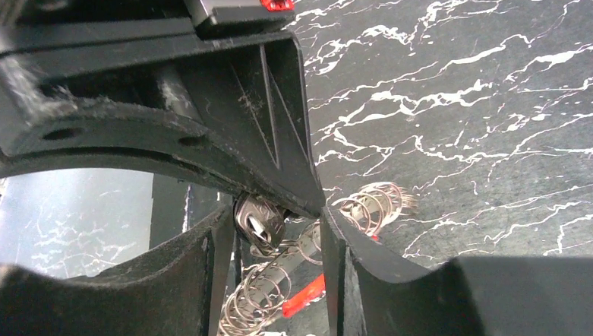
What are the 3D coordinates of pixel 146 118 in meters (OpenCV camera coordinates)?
(-0.035, -0.011, 0.076)

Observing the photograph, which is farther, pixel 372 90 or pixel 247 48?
pixel 372 90

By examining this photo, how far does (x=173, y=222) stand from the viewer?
1.312 ft

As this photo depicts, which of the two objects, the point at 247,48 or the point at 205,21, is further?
the point at 247,48

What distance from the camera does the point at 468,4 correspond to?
1.244ft

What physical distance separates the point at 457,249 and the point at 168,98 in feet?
0.844

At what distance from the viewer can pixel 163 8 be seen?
96 mm

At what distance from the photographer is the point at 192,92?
103 millimetres

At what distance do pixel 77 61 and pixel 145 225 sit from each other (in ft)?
1.296

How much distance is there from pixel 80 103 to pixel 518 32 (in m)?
0.404

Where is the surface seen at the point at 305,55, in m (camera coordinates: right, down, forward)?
(0.012, -0.151, 0.447)

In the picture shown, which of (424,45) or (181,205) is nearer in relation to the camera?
(424,45)

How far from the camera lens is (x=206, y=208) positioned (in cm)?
39.5

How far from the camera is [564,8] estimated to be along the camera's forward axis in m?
0.329

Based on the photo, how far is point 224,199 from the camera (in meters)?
0.391

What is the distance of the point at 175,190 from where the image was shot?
0.423 metres

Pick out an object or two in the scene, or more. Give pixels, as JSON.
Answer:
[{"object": "keyring", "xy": [263, 299]}]

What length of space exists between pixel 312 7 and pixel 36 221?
553 millimetres
